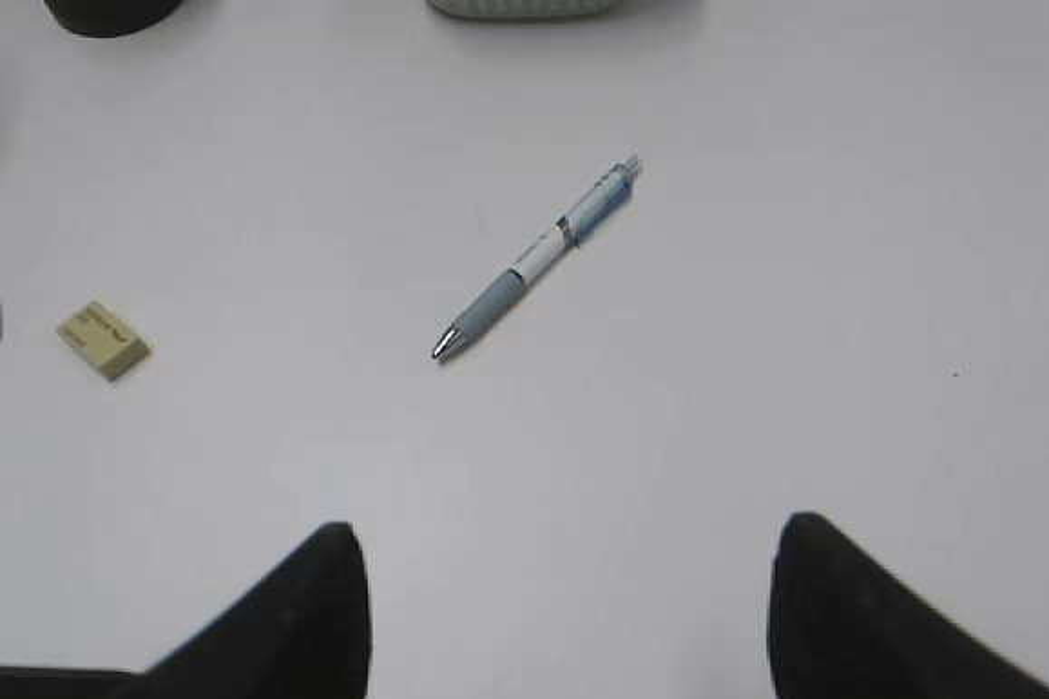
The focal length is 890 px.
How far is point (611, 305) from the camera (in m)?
0.394
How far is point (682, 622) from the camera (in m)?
0.326
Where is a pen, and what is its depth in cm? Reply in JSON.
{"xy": [609, 194], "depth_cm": 41.5}
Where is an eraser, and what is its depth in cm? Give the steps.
Location: (95, 330)
Edges: (76, 314), (129, 366)
Span in the image = √((129 − 76)² + (366 − 314)²) = 74 px
Actual span ≈ 3.3 cm
Depth = focal length × actual span ÷ span in the image = 890 × 3.3 ÷ 74 = 39.7 cm
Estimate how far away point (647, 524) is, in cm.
34.4
